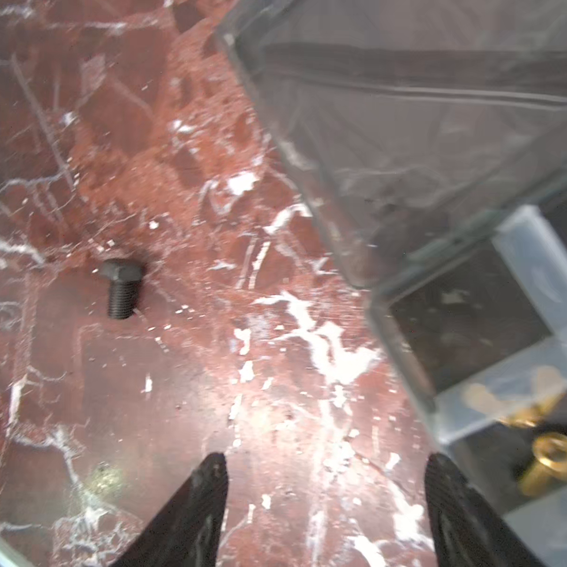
**Question:** How much farther forward along the tool axis is the black hex-headed bolt @ <121, 270> than the fingertips (millimetres)? Reply in plain English.
**Answer:** 145 mm along the approach axis.

**Question:** Could you tell me how far to the left or right the black hex-headed bolt @ <121, 270> is from the fingers (millimetres)? Reply in plain English.
**Answer:** About 139 mm to the left, I think.

